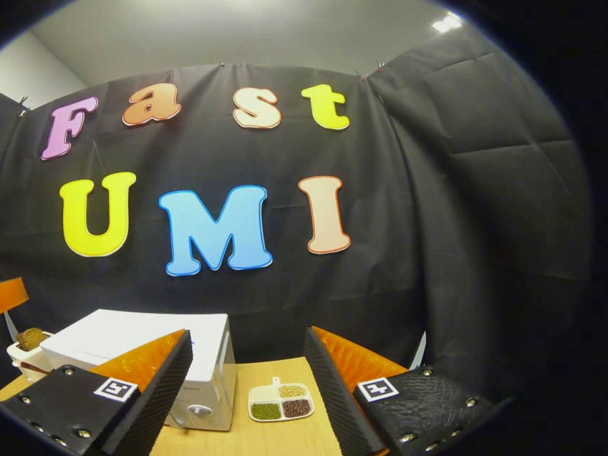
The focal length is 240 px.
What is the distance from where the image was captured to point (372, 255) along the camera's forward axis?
0.808 m

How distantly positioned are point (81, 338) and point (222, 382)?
13.03 inches

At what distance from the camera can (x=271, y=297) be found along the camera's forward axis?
73.3 cm

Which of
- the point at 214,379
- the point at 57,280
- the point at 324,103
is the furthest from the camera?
the point at 324,103

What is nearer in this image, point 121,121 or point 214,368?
point 214,368

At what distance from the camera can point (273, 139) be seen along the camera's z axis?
30.06 inches

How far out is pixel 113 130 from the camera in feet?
1.812

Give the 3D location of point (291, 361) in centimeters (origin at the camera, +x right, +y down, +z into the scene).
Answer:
(-1.6, 50.5, 64.7)

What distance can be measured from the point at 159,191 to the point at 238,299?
49.0 cm

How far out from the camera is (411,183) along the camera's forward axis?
782 mm

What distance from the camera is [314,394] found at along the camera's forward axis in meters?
0.460

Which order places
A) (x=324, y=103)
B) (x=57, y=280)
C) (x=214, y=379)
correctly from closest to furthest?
1. (x=214, y=379)
2. (x=57, y=280)
3. (x=324, y=103)

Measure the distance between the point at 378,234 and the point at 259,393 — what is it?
0.701 metres

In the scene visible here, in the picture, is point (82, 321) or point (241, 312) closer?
point (82, 321)

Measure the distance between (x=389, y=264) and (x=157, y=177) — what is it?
0.883 metres

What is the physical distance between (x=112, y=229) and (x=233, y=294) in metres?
0.483

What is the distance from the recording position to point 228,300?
688mm

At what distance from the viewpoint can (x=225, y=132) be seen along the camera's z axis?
709 mm

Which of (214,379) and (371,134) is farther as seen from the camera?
(371,134)

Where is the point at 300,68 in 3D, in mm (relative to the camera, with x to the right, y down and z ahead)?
(44, -848, 833)

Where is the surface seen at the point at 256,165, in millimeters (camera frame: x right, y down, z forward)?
(-155, -245, 740)

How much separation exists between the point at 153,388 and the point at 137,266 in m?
0.722

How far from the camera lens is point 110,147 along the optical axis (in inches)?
21.69
